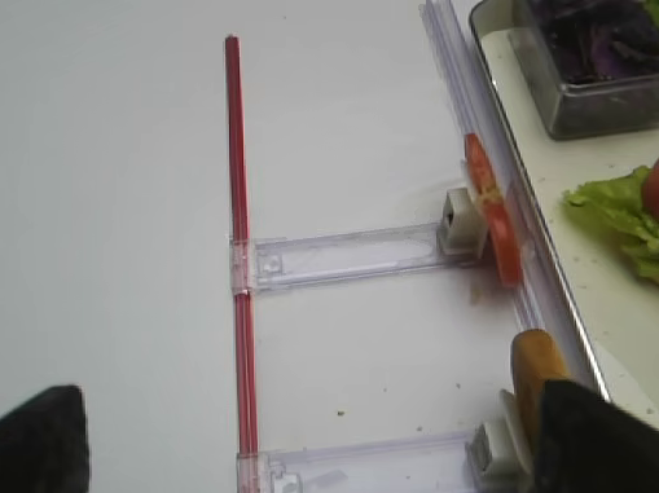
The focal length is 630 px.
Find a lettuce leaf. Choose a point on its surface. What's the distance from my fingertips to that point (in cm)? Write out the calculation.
Where the fingertips would meet: pixel (313, 426), depth ≈ 12.1 cm
Lettuce leaf: pixel (607, 207), depth ≈ 37.7 cm
Forward = object depth - fingertip depth = 37.7 - 12.1 = 25.6 cm
Right of the fingertips ≈ 17.6 cm
Down from the fingertips ≈ -7.1 cm
Distance = sqrt(forward^2 + right^2 + down^2) = sqrt(25.6^2 + 17.6^2 + (-7.1)^2) = 31.9 cm
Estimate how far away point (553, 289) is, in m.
0.37
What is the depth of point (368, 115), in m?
0.46
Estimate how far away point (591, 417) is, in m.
0.10
